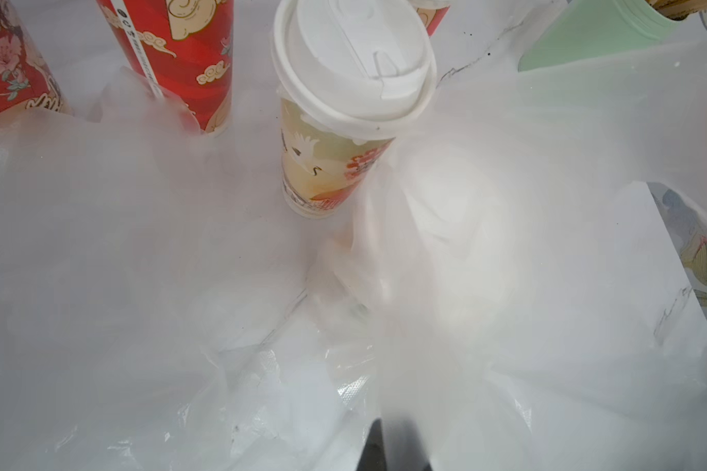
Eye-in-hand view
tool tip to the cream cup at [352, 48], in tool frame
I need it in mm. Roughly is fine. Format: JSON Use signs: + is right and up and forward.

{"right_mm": -21, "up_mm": 91, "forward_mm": 127}

